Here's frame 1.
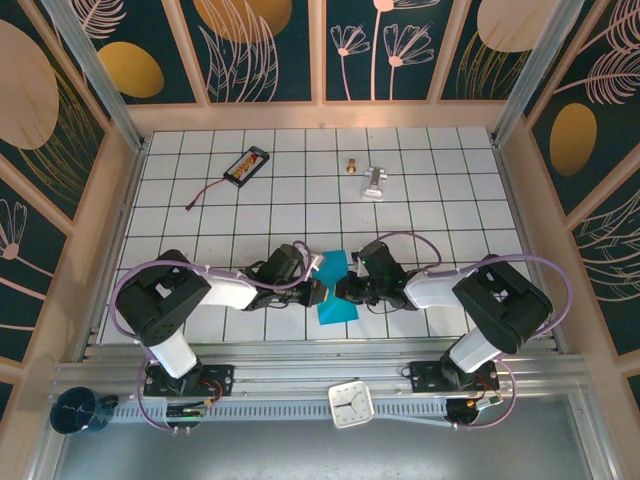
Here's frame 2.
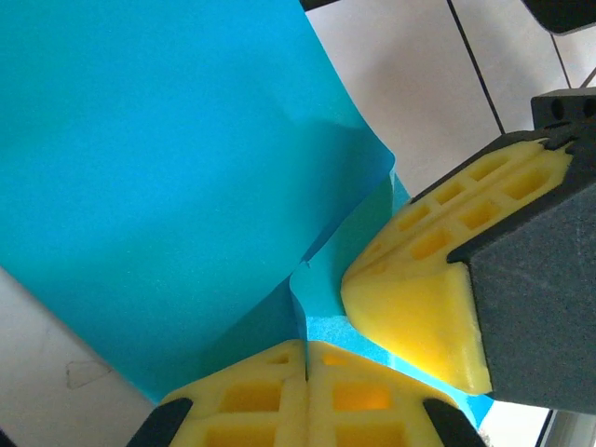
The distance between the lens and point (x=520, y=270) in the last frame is 7.1 centimeters.
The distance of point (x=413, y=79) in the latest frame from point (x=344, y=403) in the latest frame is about 11.7 centimeters.
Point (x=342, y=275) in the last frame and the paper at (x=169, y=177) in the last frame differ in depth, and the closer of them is the paper at (x=169, y=177) in the last frame.
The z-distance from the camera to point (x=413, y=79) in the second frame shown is 13.9 centimeters.
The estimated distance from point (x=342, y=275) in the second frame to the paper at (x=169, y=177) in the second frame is 5.5 centimeters.
